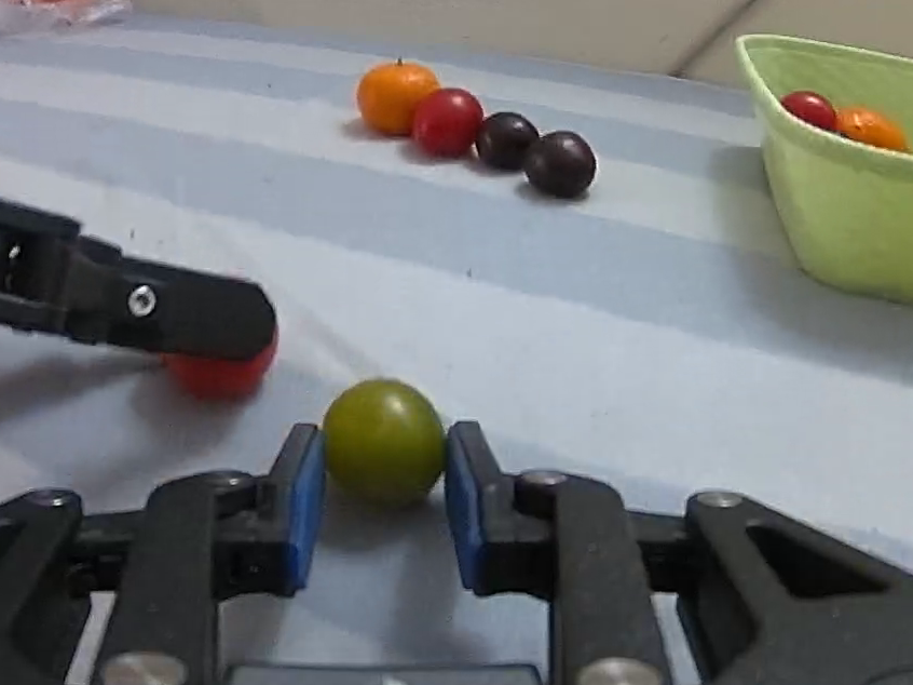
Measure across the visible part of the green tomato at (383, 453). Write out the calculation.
Physical size ~ 2.5 cm
Edges: (377, 379), (388, 509)
Size in pixels = sqrt((388 - 377)**2 + (509 - 379)**2) = 130 px
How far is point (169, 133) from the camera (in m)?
0.37
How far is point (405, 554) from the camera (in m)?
0.15
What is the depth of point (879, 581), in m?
0.07
